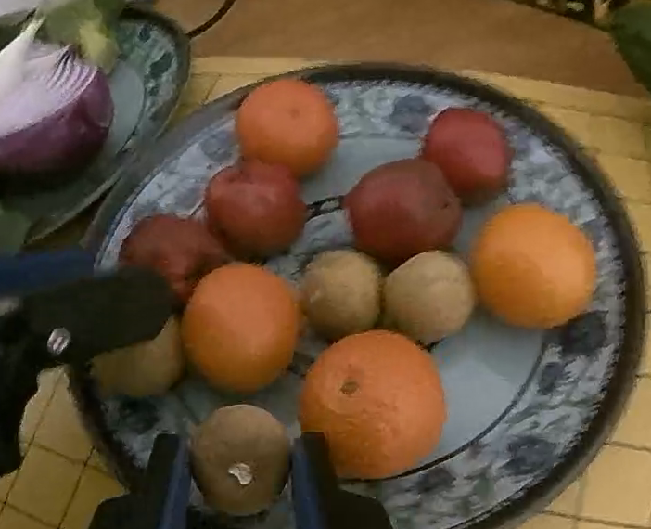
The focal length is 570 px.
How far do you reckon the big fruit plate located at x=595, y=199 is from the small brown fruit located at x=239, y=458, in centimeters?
13.1 cm
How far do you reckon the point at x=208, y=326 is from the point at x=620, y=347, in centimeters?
11.0 cm
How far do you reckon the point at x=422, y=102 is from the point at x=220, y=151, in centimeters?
7.8 cm
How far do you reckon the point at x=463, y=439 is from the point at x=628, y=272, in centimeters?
6.8 cm
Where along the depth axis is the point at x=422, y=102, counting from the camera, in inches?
8.1 in
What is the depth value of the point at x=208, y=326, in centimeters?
14.2 cm
